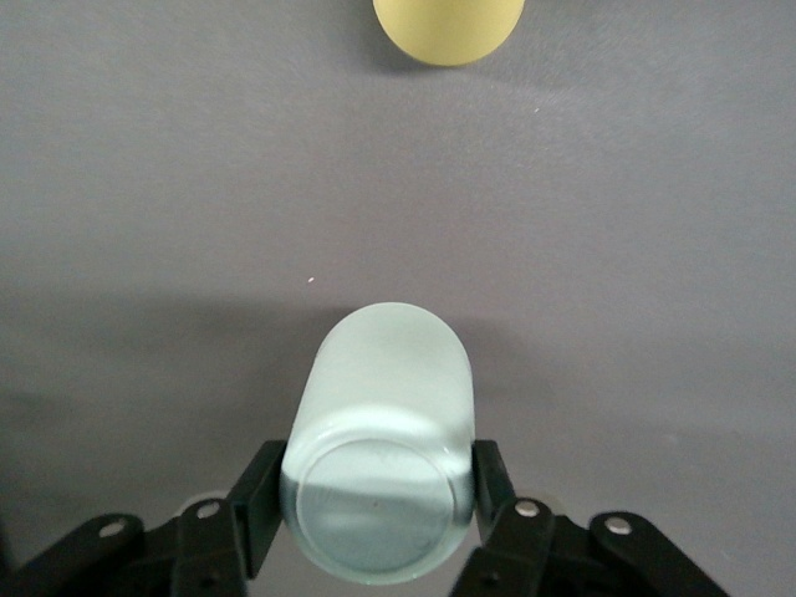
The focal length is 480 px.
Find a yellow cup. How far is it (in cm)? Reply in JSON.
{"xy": [440, 31], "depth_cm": 21.1}
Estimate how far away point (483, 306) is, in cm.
26.7
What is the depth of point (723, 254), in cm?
25.9
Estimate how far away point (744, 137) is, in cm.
24.7
